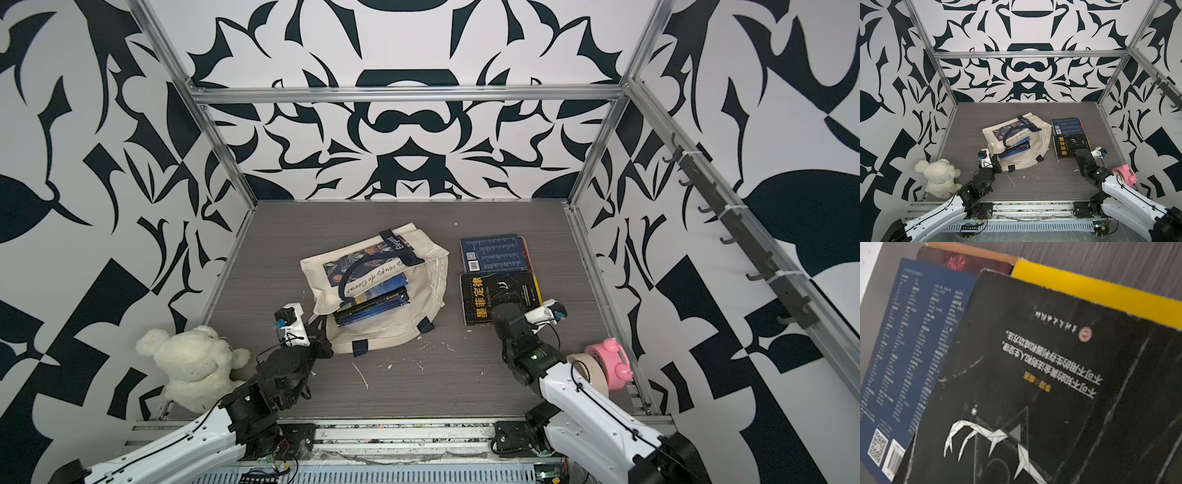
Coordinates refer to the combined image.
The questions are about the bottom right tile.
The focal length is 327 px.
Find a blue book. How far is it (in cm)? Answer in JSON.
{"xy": [909, 371], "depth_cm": 28.8}
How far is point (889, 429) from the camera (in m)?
0.295
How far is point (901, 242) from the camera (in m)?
0.446
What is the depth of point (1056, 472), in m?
0.146
